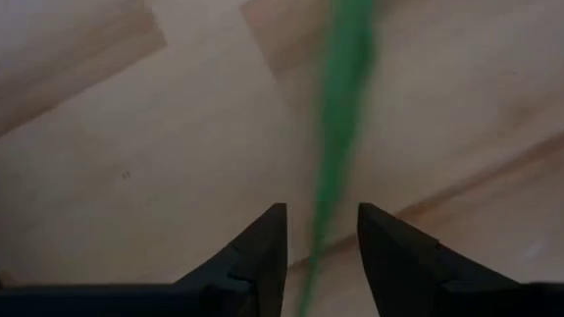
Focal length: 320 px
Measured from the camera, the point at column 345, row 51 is 0.119m away.
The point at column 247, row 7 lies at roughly 0.120m from the camera.
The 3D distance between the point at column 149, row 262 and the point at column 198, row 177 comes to 0.041m.
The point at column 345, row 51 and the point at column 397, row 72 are 0.021m apart.
